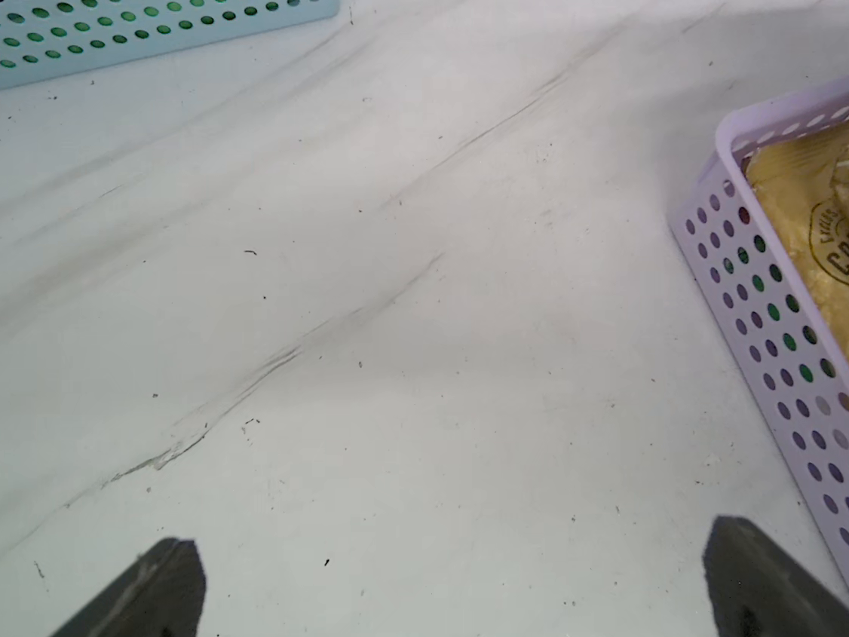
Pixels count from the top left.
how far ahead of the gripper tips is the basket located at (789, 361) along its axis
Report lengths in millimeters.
about 136 millimeters

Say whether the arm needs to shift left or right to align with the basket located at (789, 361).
right

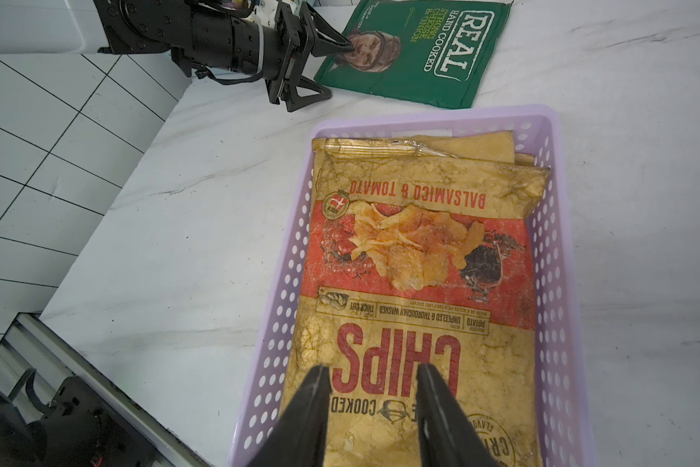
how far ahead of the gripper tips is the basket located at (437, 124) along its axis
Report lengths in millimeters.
about 243 millimeters

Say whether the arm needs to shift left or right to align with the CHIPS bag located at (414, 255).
right

